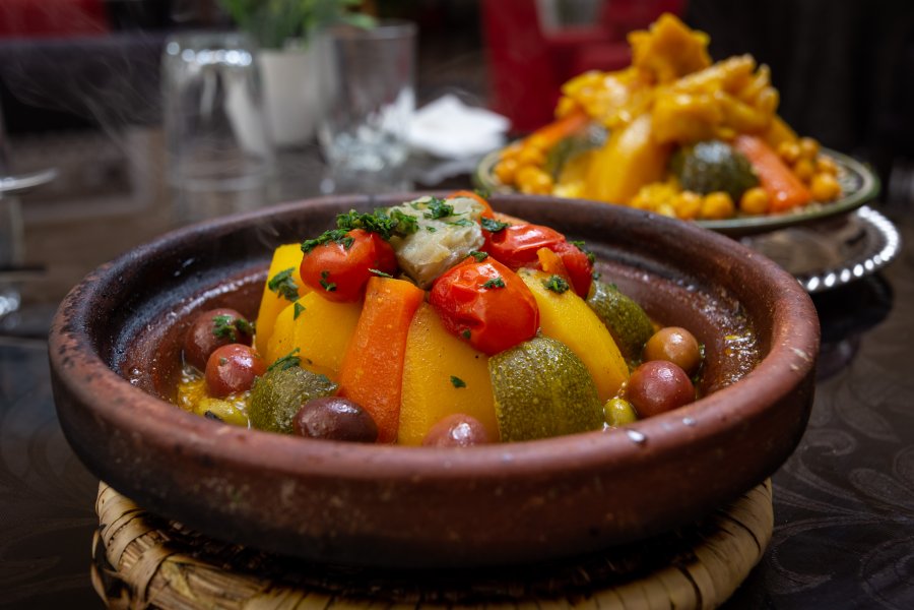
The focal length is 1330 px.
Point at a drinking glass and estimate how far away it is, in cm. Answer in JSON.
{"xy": [215, 126], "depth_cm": 96.6}
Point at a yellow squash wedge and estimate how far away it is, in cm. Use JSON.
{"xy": [442, 379], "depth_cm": 46.2}
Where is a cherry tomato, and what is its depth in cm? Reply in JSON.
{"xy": [485, 305], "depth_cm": 44.7}
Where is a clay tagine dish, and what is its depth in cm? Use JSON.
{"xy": [434, 480], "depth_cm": 37.0}
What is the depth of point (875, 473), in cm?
51.9
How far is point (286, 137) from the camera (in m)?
1.060
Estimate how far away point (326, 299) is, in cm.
48.6
